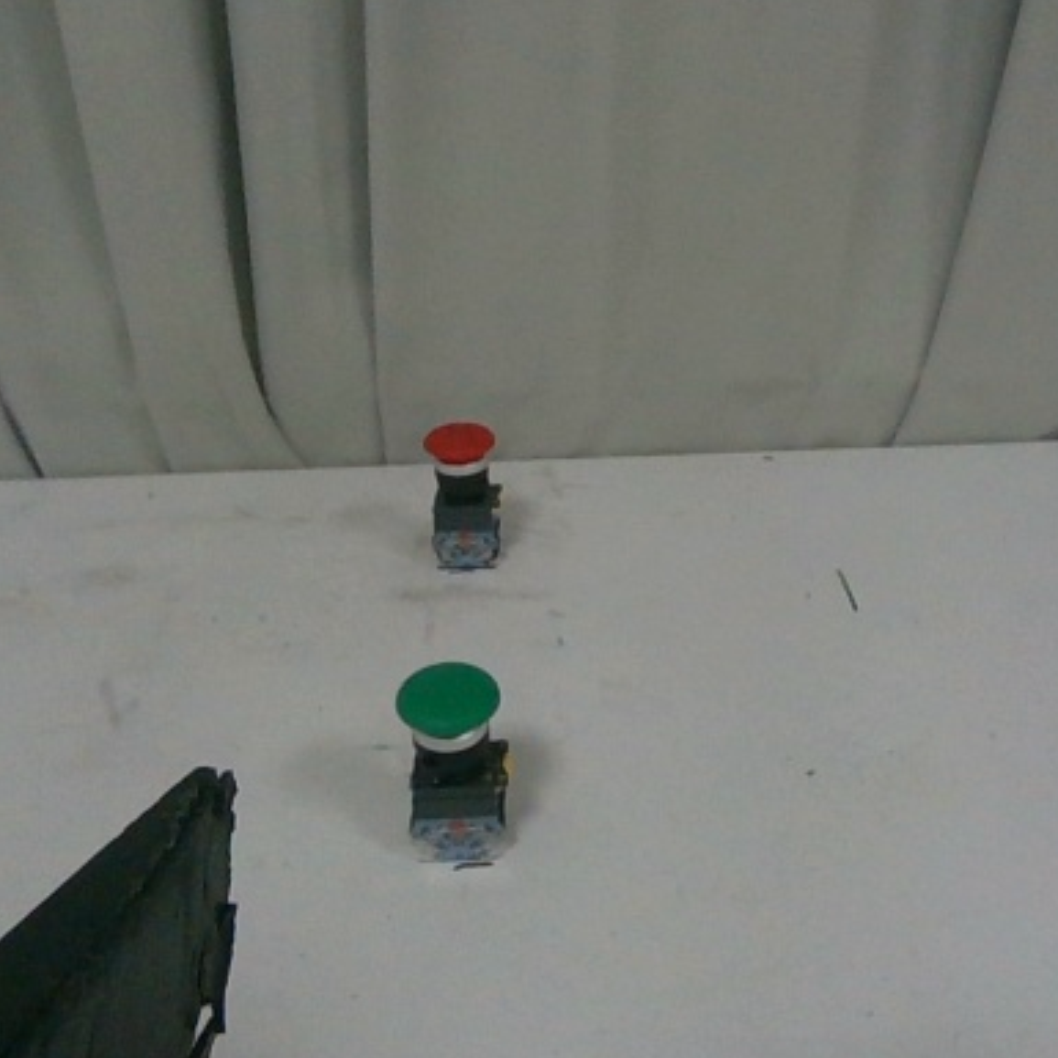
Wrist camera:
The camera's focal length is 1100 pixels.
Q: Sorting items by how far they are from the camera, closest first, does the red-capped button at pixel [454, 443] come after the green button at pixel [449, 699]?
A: Yes
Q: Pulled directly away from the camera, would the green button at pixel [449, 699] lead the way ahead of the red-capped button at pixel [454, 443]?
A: No
